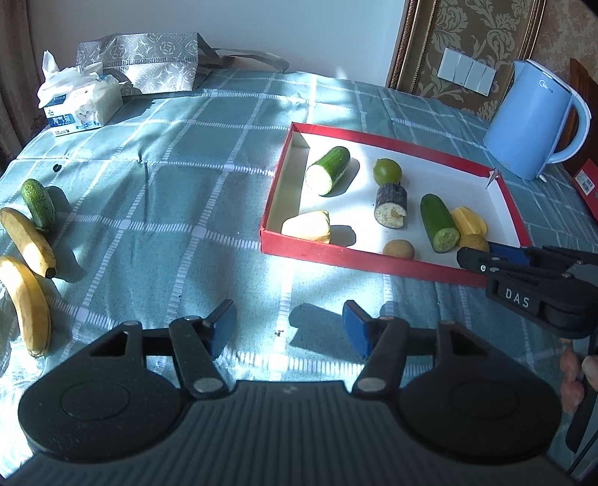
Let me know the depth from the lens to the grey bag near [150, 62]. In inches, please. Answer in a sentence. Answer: From where the picture was taken, the grey bag near [150, 62] is about 16.0 inches away.
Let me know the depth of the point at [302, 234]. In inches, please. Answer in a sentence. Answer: From where the picture was taken, the point at [302, 234] is about 8.9 inches away.
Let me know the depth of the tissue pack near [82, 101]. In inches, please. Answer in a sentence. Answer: From where the picture was taken, the tissue pack near [82, 101] is about 12.9 inches away.
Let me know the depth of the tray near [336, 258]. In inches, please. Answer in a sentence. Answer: From where the picture was taken, the tray near [336, 258] is about 9.3 inches away.
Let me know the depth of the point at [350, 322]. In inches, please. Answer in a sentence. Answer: From where the picture was taken, the point at [350, 322] is about 4.9 inches away.
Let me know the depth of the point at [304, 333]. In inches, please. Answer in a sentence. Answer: From where the picture was taken, the point at [304, 333] is about 8.2 inches away.
